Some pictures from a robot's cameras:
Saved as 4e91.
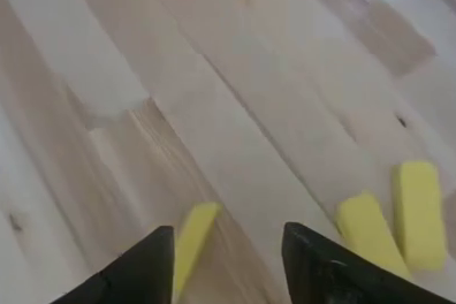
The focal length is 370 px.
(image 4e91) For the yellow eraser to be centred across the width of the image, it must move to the left.
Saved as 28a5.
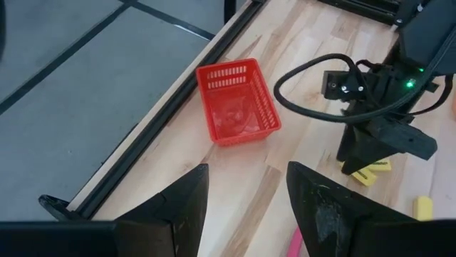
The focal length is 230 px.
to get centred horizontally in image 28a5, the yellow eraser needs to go left.
